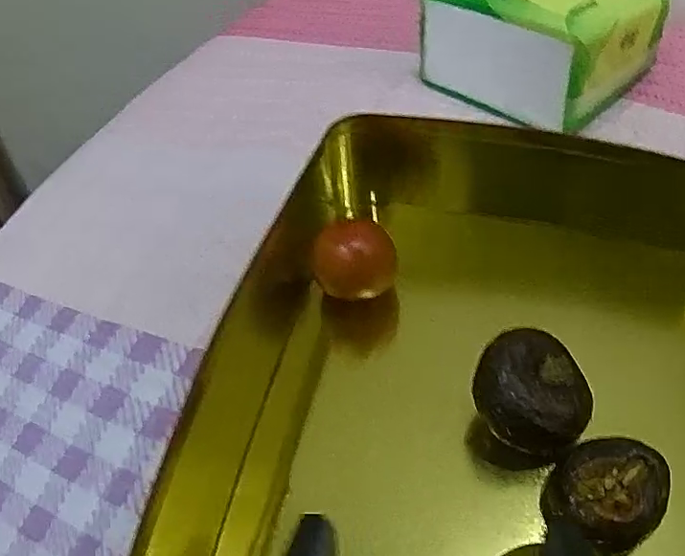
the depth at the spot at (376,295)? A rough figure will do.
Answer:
21 cm
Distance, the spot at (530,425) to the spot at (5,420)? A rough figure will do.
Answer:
20 cm
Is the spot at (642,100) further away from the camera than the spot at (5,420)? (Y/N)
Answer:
Y
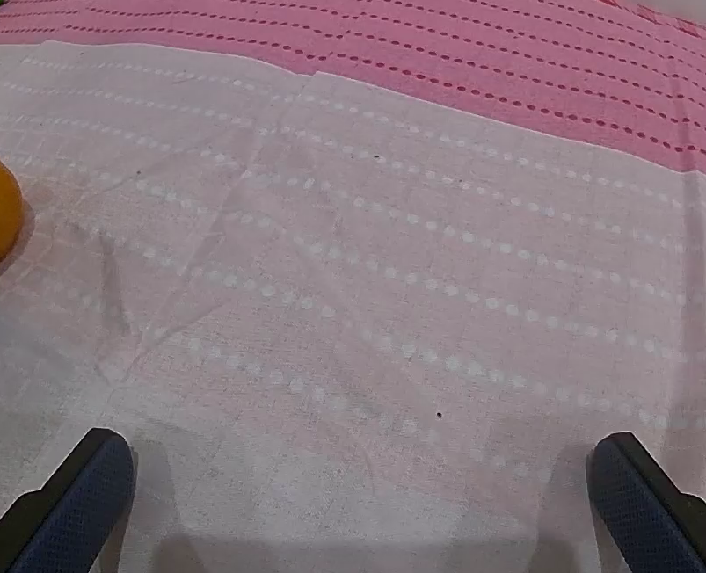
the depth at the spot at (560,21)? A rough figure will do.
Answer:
22 cm
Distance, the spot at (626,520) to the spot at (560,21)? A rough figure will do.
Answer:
23 cm
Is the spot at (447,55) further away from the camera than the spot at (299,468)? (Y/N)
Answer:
Y
